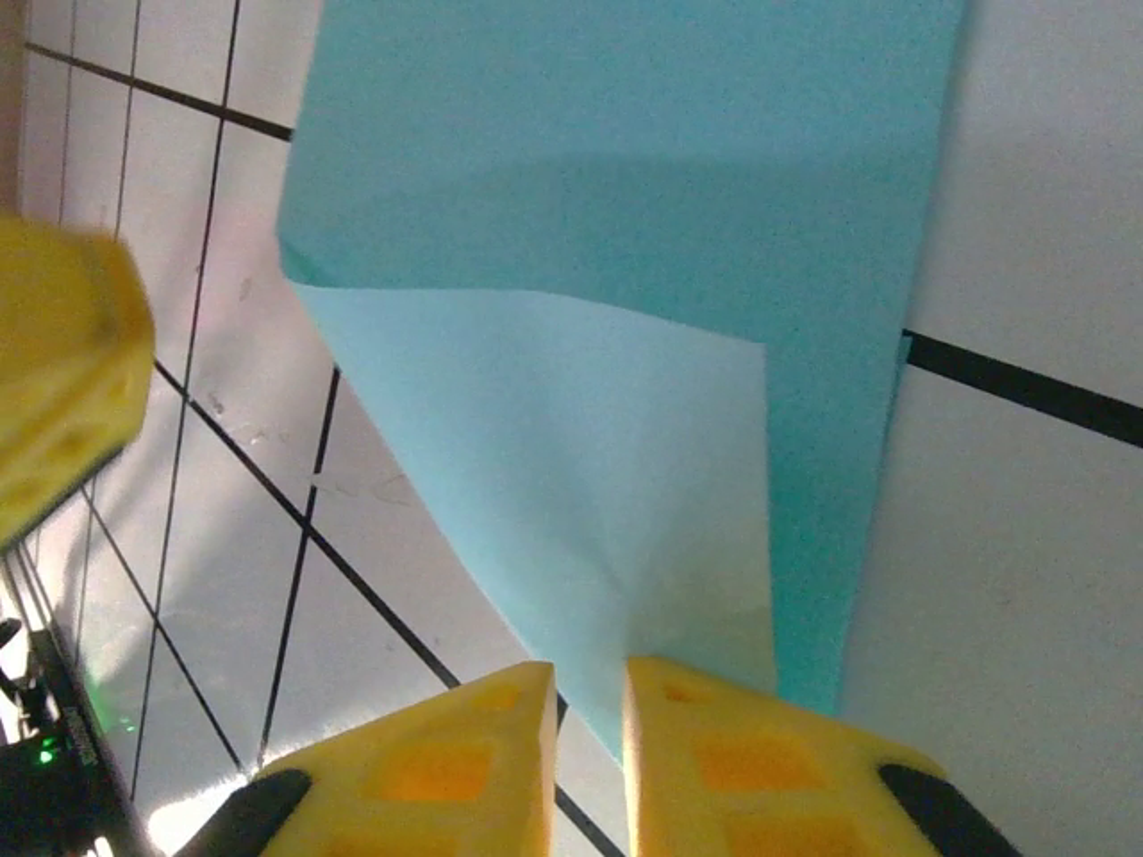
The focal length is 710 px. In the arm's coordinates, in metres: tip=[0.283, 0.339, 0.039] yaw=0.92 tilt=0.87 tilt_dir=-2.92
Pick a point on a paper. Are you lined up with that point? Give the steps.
Paper: at (704, 165)
Spot straight below the gripper: (667, 666)
Offset right in the image ≈ 0.006 m
Offset up in the image ≈ 0.078 m
Image right, in the arm's axes = (cos(yaw), sin(yaw)) = (cos(0.92), sin(0.92)) = (0.606, 0.796)
Image up, in the arm's axes = (-sin(yaw), cos(yaw)) = (-0.796, 0.606)
Move = offset right × image right + offset up × image up = 0.006 × (0.606, 0.796) + 0.078 × (-0.796, 0.606) = (-0.058, 0.052) m
Goal = tip + move = (0.283, 0.339) + (-0.058, 0.052) = (0.225, 0.391) m
Length of the move = √((-0.058)² + 0.052²) = 0.078 m
Lined up (within 0.02 m)? 0.078 ≥ 0.02, so no
